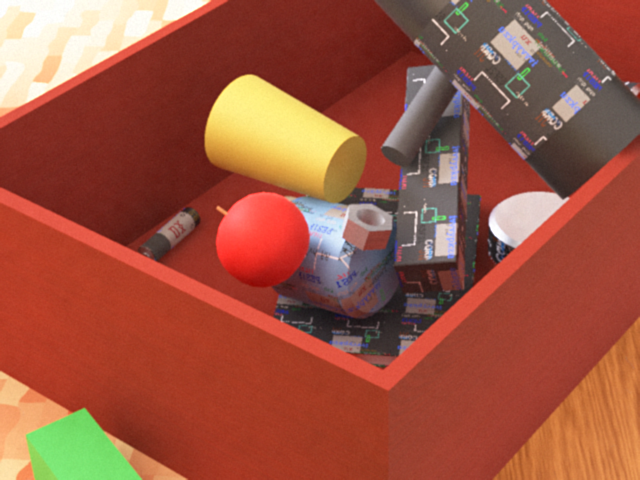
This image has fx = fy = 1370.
Is the point at column 483, row 69 located more distant from the camera compared to the battery near column 170, row 234?
Options: Yes | No
Answer: No
In this photo, does the cup near column 282, row 142 lie less than 0.5m from the point the shot was taken from?
Options: No | Yes
Answer: No
Quick one: the point at column 549, row 199 nearer the lens than the nut near column 367, row 227?
Options: Yes | No
Answer: No
Find the depth of the box near column 434, row 200.
Options: 0.677m | 0.455m | 0.305m | 1.008m
Answer: 1.008m
From where this photo was taken, how far away is the point at column 110, row 371?
Options: 0.489m | 0.924m
Answer: 0.924m
quick check: the point at column 72, row 294 or the point at column 20, row 51 closer to cam?
Options: the point at column 20, row 51 | the point at column 72, row 294
Answer: the point at column 72, row 294
The point at column 378, row 401 — depth?
Options: 1.106m | 0.756m
Answer: 0.756m
Estimate depth: the point at column 65, row 69.
Options: 1.408m | 2.695m | 5.158m
Answer: 1.408m
